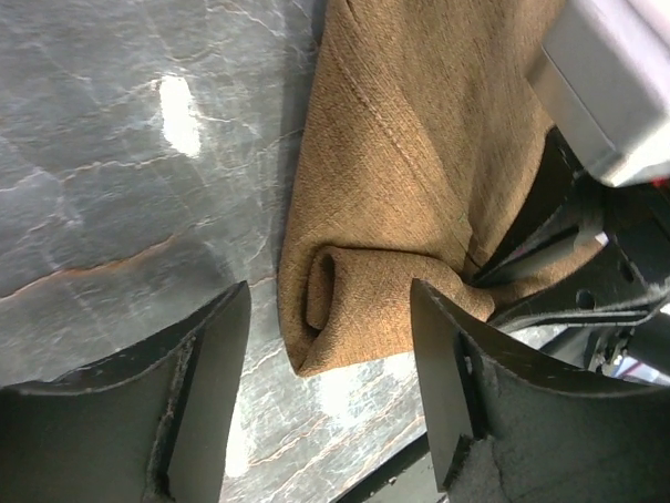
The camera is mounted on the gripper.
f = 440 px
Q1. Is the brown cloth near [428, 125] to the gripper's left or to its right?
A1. Right

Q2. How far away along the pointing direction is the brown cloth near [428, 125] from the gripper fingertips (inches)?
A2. 3 in

